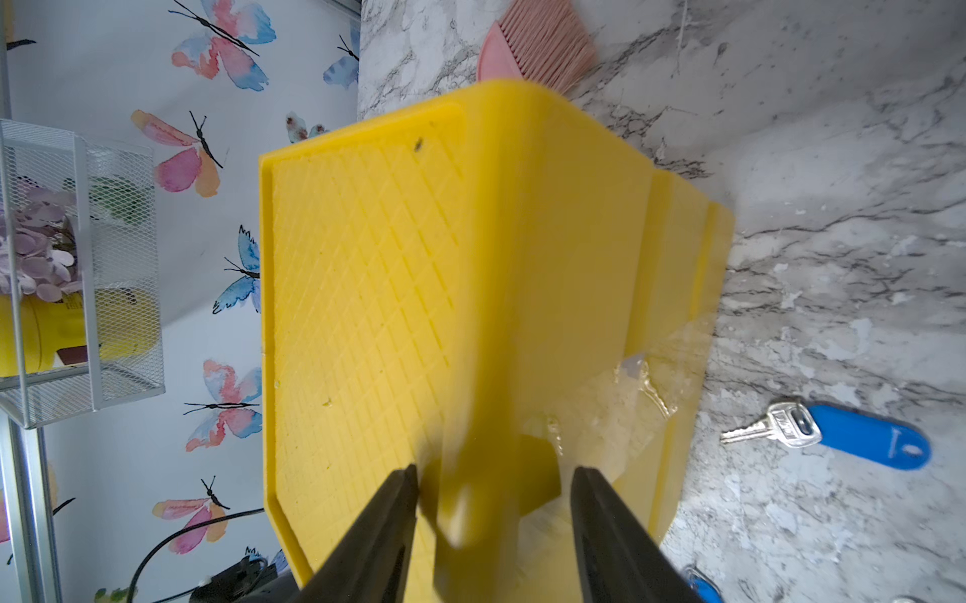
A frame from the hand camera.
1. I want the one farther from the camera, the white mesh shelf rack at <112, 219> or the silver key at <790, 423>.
The white mesh shelf rack
